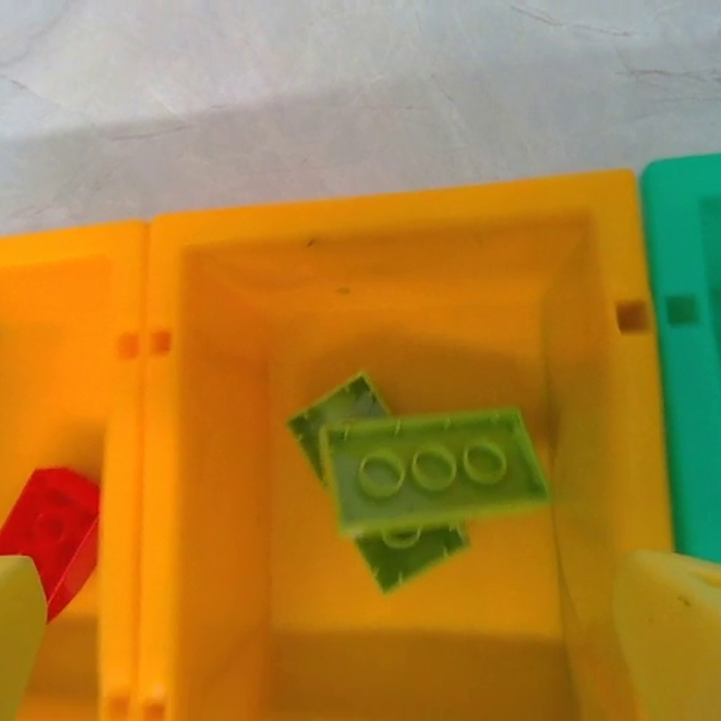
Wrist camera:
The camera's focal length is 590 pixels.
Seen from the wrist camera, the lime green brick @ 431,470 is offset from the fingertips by 31 mm to the right.
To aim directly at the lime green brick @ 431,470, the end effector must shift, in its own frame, down.
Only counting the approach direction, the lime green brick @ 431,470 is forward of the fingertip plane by 71 mm.
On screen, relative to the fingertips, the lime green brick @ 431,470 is higher.
